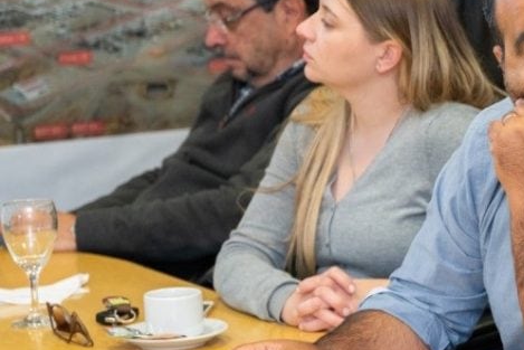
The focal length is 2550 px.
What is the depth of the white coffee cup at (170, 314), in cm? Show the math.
Edges: (143, 310), (203, 310)
Real size ≈ 9.2 cm
Size in pixels = 203 − 143 = 60 px
Distance = focal length × real size ÷ size in pixels = 2550 × 9.2 ÷ 60 = 391.0 cm
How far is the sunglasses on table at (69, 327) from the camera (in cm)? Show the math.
Edges: (46, 304), (92, 346)
Real size ≈ 9.6 cm
Size in pixels = √((92 − 46)² + (346 − 304)²) = 62 px
Distance = focal length × real size ÷ size in pixels = 2550 × 9.6 ÷ 62 = 394.8 cm
